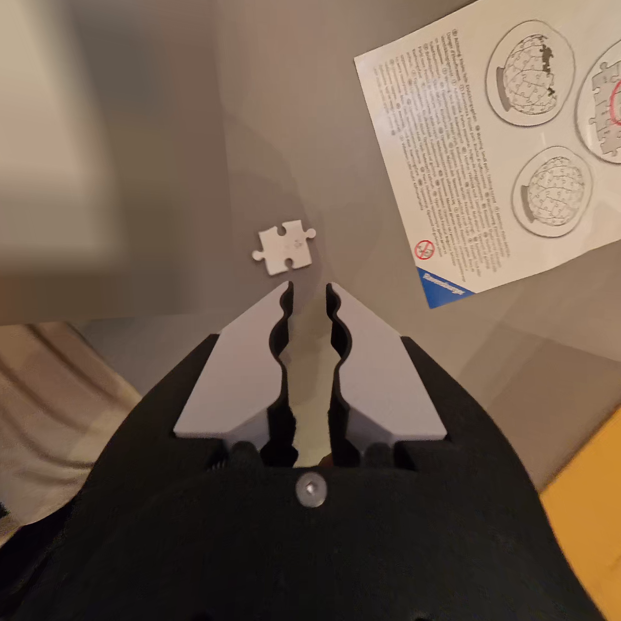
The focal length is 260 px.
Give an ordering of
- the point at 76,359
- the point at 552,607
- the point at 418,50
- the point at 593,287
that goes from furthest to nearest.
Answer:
the point at 76,359 > the point at 593,287 > the point at 418,50 > the point at 552,607

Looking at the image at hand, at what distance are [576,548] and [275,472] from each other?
9.21 inches

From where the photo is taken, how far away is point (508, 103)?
14.6cm

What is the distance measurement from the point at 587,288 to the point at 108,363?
31.8 centimetres

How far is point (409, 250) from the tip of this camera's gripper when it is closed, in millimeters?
66

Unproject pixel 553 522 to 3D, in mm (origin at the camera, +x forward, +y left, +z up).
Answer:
(178, -166, -145)

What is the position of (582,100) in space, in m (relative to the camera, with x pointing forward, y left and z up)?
(0.147, -0.153, 0.118)

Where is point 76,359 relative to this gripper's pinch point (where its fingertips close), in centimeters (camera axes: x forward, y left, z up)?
(5.2, 18.5, -5.3)

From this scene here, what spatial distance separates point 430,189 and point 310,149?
7.5cm

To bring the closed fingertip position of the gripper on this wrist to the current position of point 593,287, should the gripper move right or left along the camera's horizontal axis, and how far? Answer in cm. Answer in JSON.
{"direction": "right", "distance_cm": 18.2}

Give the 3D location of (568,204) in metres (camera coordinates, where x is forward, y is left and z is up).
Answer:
(0.157, -0.156, 0.064)

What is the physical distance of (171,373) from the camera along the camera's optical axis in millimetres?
79

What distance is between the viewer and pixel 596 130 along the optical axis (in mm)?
150

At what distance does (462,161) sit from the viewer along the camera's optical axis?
0.501 feet

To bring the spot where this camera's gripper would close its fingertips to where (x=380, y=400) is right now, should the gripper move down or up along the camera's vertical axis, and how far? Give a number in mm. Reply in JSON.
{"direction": "down", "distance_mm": 40}

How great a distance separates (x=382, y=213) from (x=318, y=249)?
0.145 feet

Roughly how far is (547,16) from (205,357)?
241 millimetres

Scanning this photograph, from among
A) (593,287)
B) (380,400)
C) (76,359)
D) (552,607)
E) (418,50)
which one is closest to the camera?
(552,607)

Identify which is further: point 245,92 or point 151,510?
point 245,92

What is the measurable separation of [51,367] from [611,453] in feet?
1.32

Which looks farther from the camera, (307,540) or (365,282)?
(365,282)

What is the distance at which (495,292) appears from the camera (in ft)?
0.55

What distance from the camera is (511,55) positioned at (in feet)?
0.46

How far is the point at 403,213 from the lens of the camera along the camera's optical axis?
15.9 cm

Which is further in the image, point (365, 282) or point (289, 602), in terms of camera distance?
point (365, 282)

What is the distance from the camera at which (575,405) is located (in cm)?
18.3

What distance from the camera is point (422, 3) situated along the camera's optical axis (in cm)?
13.7
